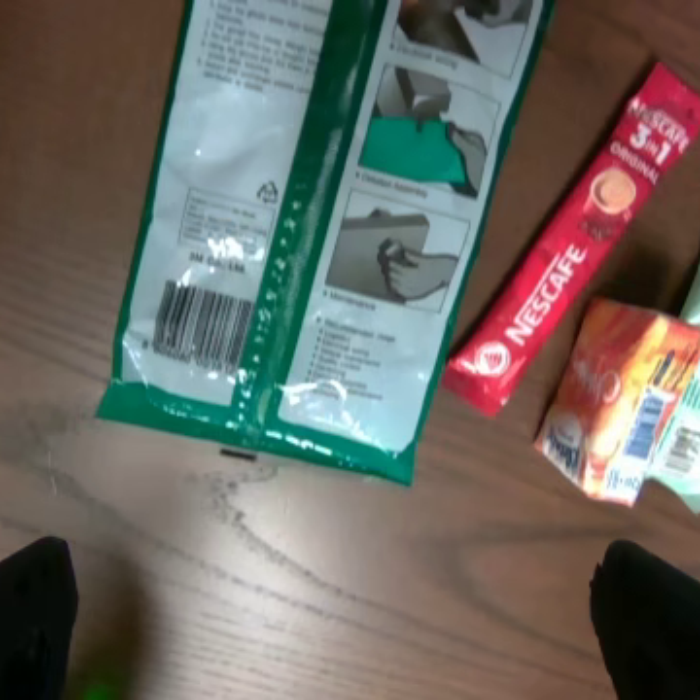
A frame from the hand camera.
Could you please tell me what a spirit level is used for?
It is used to check whether a surface is perfectly horizontal or vertical.
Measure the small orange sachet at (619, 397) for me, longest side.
approximately 7.3 cm
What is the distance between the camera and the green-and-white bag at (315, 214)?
approximately 24.6 cm
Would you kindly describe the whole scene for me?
Several packaged items lie on a wood-grained surface, including a large packet with printed instructions and a barcode, a slim Nescafe stick, and a small, colourful carton-like package. Part of a pale green item shows at the right edge. Two dark gripper tips are visible in the lower corners.
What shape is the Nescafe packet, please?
Long, narrow rectangle
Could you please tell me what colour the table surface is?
Brown
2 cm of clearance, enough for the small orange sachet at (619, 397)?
no
